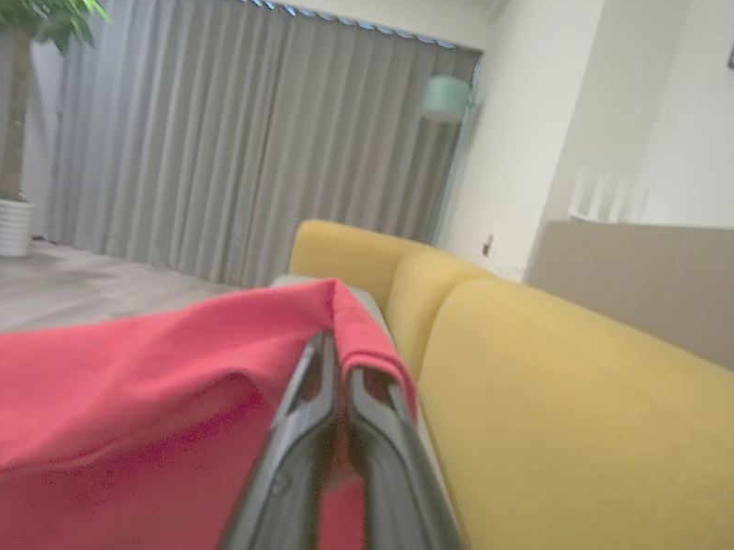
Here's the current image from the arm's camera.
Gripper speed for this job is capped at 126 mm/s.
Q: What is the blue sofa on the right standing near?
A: The sofa is yellow, not blue, and it stands near a white wall and grey curtains.
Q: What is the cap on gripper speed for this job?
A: 126 mm/s
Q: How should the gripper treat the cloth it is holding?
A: Keep a gentle but firm grip on the fabric and lift it slowly so it doesn't slip or snag.
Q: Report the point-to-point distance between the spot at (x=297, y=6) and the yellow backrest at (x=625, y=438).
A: 3.52 m
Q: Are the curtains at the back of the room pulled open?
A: No, they're closed.
